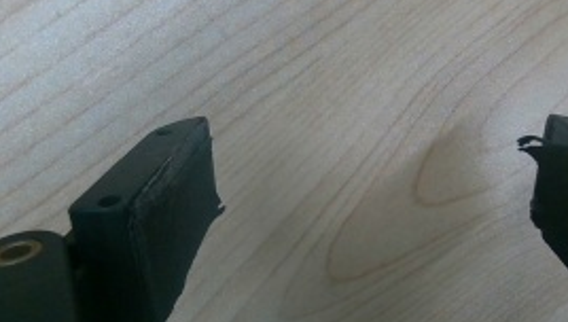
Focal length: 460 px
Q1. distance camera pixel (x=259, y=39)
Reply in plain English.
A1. Around 118 millimeters.

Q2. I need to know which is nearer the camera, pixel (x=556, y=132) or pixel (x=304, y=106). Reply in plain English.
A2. It looks like pixel (x=556, y=132) is nearer.

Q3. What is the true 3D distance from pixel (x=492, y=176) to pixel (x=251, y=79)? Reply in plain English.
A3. Straight line: 67 millimeters.

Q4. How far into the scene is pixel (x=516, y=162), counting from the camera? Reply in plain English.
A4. The camera is 113 millimeters from pixel (x=516, y=162).

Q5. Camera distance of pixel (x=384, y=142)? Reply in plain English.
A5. 116 millimeters from the camera.

